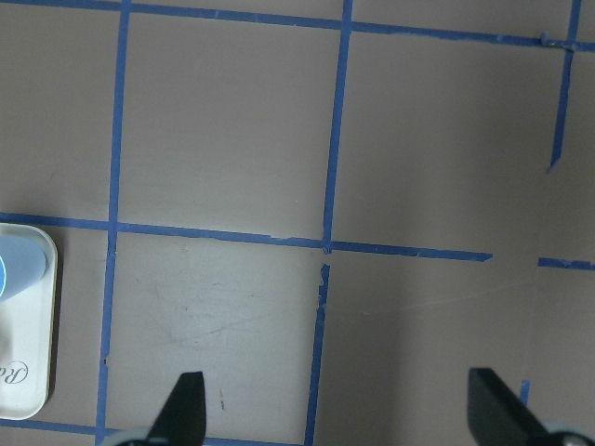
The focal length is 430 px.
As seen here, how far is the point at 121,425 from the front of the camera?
0.499m

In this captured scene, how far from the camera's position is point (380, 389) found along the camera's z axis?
49.5cm

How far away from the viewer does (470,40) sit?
0.468m

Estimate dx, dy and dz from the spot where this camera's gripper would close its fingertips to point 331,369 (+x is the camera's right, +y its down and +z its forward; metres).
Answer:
(0.023, 0.108, 0.333)

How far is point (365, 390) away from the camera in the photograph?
495 mm

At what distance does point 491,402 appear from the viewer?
5.01 inches

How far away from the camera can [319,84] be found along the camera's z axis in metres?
0.472

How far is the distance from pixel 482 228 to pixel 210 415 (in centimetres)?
37.6

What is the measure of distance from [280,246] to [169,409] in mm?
365

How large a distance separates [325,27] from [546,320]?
1.344ft

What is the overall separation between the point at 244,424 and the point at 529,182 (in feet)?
1.387

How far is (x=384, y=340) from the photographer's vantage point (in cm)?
49.1

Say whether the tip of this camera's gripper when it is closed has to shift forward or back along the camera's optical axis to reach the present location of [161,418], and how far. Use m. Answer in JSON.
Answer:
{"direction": "back", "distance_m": 0.044}

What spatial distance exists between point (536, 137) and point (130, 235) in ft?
1.523

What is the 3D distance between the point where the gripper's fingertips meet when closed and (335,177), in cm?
33.8

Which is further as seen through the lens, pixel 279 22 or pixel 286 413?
pixel 286 413

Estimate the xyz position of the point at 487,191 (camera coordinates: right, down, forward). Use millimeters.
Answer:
(208, -37, 479)

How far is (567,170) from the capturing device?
477 millimetres

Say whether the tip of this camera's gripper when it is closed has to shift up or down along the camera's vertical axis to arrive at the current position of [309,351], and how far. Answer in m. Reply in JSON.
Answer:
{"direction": "down", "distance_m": 0.088}

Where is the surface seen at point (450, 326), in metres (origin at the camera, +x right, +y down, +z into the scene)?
(0.171, 0.116, 0.489)

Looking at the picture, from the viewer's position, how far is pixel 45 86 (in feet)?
1.552

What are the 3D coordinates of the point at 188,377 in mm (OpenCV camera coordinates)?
(-36, 50, 140)

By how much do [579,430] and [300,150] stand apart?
456 mm
